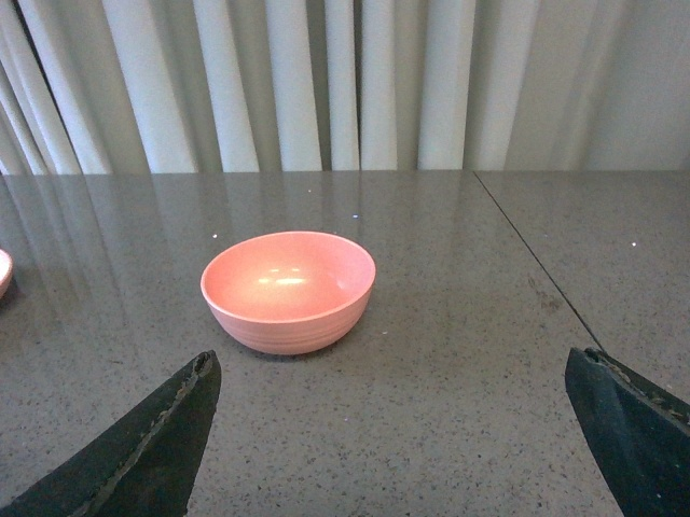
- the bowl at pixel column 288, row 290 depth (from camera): 38.9 cm
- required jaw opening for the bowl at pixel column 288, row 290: 11.9 cm
